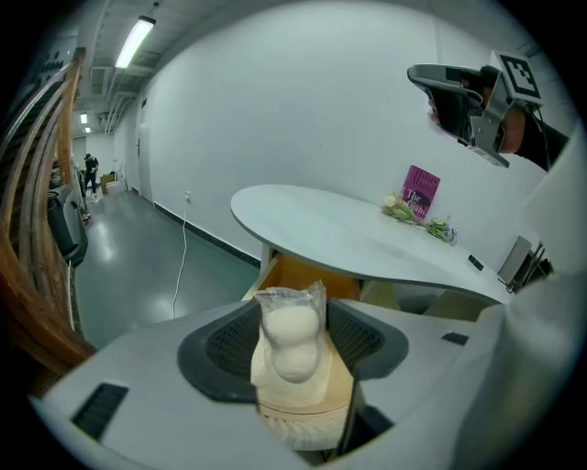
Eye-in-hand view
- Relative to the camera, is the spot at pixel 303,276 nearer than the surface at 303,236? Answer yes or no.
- no
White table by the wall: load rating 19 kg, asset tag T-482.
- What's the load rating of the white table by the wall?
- 19 kg
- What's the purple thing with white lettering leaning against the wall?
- It's a book with a purple cover.
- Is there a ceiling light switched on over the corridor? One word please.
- Yes
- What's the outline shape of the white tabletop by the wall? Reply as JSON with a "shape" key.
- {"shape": "rounded, curvy oval"}
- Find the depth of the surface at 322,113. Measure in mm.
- About 554 millimeters.
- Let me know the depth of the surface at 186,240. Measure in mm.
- It's about 1200 millimeters away.
